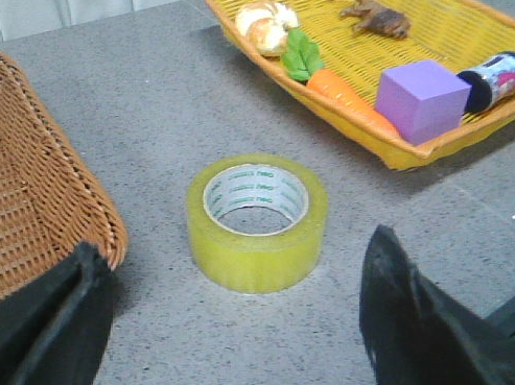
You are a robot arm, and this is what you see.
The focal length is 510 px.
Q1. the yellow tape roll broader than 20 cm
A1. No.

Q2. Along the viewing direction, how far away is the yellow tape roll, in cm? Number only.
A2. 36.5

